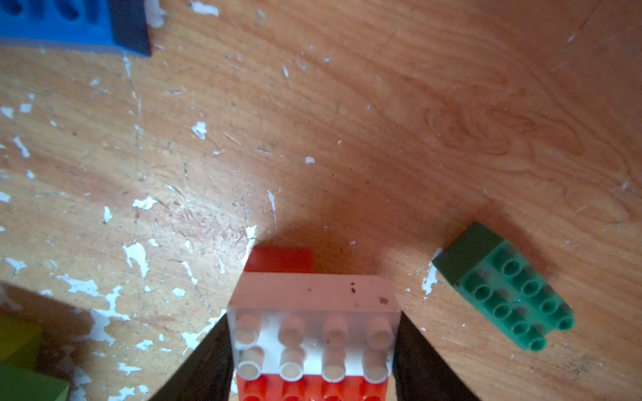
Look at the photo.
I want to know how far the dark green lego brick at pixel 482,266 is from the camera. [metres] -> 0.106m.
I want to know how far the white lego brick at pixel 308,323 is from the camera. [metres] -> 0.081m.
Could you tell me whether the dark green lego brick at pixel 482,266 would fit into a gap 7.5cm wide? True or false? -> True.
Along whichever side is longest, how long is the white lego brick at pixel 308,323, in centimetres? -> 6.1cm.
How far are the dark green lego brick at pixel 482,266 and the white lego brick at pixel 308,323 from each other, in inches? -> 3.4in.
